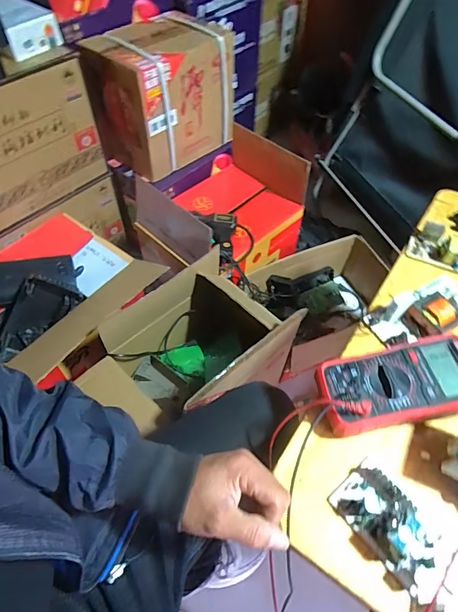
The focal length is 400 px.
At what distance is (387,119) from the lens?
106.8 centimetres

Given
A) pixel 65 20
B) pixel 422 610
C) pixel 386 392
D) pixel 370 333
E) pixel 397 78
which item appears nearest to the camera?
pixel 422 610

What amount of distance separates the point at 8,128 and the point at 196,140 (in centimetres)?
45.9

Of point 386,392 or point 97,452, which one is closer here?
point 97,452

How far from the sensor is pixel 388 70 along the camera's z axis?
3.558 feet

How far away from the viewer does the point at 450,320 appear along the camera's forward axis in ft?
1.706

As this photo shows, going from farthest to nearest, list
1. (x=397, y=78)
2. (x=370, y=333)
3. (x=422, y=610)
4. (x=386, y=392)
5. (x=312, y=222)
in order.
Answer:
(x=312, y=222) → (x=397, y=78) → (x=370, y=333) → (x=386, y=392) → (x=422, y=610)

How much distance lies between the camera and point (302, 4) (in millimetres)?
1472

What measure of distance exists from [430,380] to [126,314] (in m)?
0.539

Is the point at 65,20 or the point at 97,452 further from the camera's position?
the point at 65,20

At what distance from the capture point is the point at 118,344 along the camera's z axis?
80.8 centimetres

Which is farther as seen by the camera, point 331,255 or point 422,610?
point 331,255

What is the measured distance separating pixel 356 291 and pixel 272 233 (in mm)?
383

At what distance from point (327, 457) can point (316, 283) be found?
80.1 cm

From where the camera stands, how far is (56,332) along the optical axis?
2.634 ft

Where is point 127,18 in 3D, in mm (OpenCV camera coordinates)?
(-249, -705, 972)

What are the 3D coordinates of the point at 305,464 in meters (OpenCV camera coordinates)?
(0.085, 0.177, 0.443)

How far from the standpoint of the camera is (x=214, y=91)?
1.047 m

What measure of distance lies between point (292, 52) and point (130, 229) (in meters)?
1.015

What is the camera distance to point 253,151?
3.586ft

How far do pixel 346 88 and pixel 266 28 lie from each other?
0.389 metres

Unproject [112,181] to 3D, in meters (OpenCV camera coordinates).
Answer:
(-0.337, -0.360, 1.144)

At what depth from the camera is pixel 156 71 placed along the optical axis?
88.6cm
